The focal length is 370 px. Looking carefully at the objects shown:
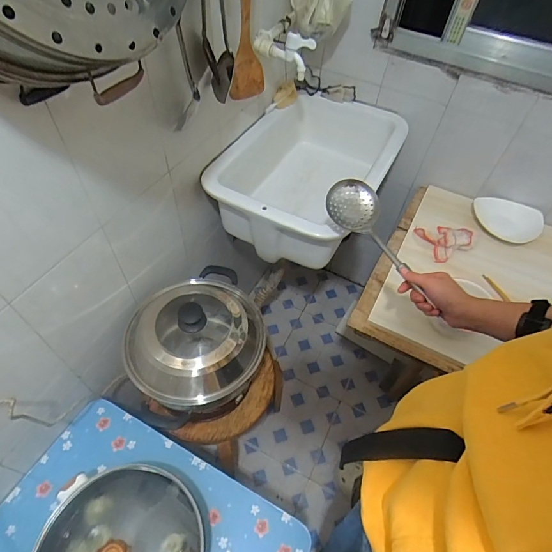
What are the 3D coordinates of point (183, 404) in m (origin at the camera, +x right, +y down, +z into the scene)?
(-0.181, 0.250, 0.713)

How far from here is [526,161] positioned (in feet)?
3.449

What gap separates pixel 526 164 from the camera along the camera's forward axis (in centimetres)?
105.5

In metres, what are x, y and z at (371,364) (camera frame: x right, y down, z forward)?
(0.366, 0.339, 1.405)

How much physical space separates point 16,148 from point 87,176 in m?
0.122

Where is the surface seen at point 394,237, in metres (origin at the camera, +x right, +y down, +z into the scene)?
(0.344, -0.110, 1.065)

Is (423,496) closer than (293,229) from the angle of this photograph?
Yes

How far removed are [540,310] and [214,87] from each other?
28.14 inches

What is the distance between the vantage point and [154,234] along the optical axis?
0.808m

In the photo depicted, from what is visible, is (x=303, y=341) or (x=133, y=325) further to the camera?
(x=303, y=341)

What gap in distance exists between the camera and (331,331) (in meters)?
1.478

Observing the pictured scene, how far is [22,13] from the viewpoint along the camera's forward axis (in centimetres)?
28.4

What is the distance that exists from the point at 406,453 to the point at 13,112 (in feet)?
2.027

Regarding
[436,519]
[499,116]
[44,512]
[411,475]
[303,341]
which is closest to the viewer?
[436,519]

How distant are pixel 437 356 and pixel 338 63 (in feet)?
2.937

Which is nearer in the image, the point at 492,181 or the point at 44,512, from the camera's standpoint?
the point at 44,512

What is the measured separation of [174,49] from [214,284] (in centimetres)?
47.1

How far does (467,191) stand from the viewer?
3.920 ft

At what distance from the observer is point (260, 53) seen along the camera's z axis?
2.820ft

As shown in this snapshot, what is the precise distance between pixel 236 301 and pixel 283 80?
0.678m

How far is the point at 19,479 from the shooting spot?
73.3cm

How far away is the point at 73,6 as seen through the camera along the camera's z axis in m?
0.311

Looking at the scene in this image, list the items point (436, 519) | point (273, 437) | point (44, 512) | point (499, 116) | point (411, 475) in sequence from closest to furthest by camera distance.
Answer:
point (436, 519), point (411, 475), point (44, 512), point (499, 116), point (273, 437)
